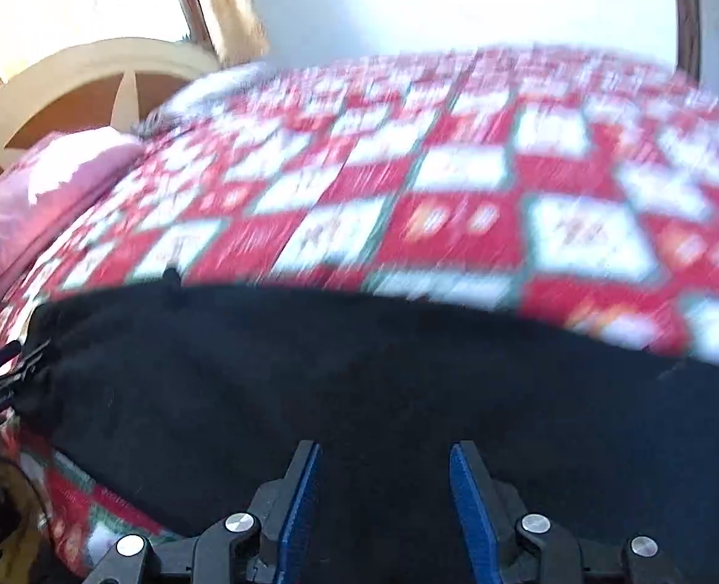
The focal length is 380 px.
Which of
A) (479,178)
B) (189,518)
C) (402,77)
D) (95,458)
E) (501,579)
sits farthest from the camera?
(402,77)

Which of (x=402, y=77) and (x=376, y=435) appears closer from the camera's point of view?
(x=376, y=435)

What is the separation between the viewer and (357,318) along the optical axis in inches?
8.03

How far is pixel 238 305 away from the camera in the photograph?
23.8cm

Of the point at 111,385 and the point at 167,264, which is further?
the point at 167,264

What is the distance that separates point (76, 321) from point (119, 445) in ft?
0.594

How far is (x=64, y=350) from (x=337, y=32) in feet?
7.934

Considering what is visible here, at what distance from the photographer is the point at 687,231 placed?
0.686 ft

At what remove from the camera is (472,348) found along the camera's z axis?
0.563 feet

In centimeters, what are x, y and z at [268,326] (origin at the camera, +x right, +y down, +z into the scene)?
(-5.4, 2.0, 21.8)

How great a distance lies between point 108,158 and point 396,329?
96.0 cm

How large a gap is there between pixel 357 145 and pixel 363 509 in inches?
17.10

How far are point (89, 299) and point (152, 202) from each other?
0.262 meters

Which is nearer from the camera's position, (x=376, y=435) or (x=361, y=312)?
(x=376, y=435)

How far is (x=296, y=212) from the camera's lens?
0.348m

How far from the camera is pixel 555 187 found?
278mm

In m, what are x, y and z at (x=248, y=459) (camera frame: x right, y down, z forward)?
(-0.054, 0.078, 0.162)

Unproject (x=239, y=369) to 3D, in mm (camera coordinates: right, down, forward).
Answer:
(-68, 41, 201)

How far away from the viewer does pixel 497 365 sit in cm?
16.1

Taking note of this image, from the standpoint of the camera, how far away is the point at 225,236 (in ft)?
1.137

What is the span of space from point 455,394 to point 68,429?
0.290 metres

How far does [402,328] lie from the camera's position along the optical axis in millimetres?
191

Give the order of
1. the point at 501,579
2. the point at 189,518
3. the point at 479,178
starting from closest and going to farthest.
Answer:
the point at 501,579 < the point at 189,518 < the point at 479,178
